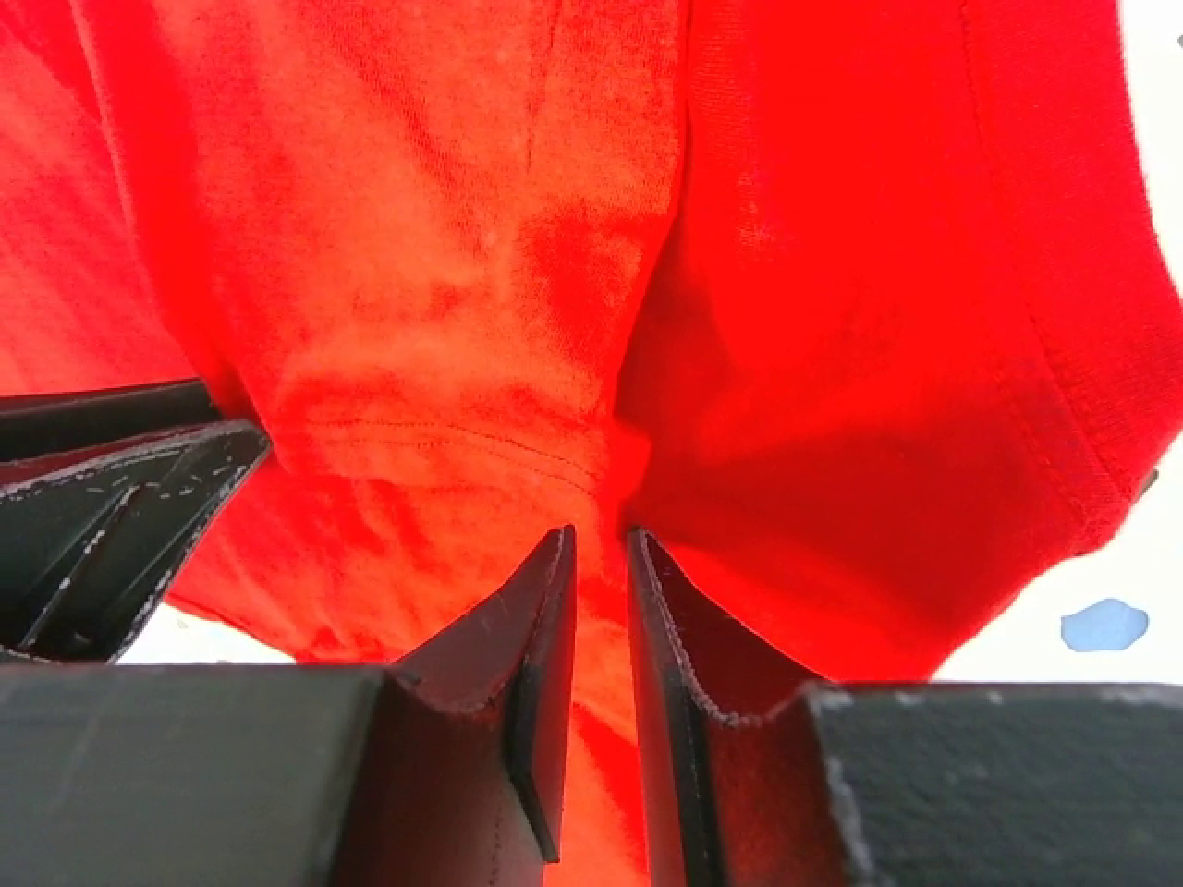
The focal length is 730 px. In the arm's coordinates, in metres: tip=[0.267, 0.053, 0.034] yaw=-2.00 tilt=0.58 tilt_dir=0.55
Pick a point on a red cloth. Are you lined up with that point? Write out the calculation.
Red cloth: pixel (790, 287)
Going straight down, the gripper lands at: (632, 505)
Gap right in the image: about 0.028 m
Gap up in the image: about 0.054 m
Image right, in the arm's axes = (cos(yaw), sin(yaw)) = (cos(-2.00), sin(-2.00)) = (-0.416, -0.909)
Image up, in the arm's axes = (-sin(yaw), cos(yaw)) = (0.909, -0.416)
Move = gap right * image right + gap up * image up = 0.028 * (-0.416, -0.909) + 0.054 * (0.909, -0.416) = (0.037, -0.048) m
Goal = tip + move = (0.267, 0.053) + (0.037, -0.048) = (0.304, 0.005) m
Distance to move = sqrt(0.037^2 + (-0.048)^2) = 0.061 m
Lined up (within 0.02 m)? 0.061 >= 0.02, so no
